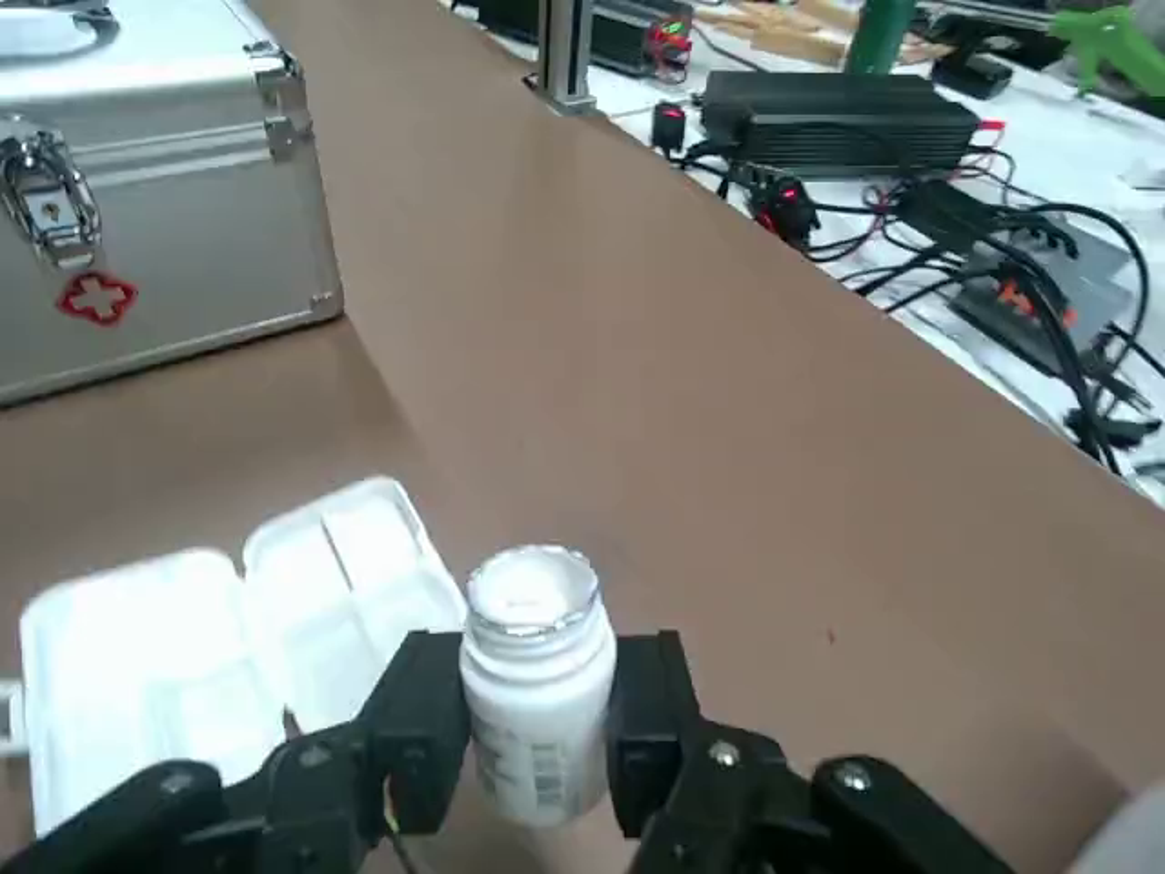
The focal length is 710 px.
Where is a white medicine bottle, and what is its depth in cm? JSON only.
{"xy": [536, 701], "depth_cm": 11.6}
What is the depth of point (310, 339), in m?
0.43
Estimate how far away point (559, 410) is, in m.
0.41
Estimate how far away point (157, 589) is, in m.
0.29
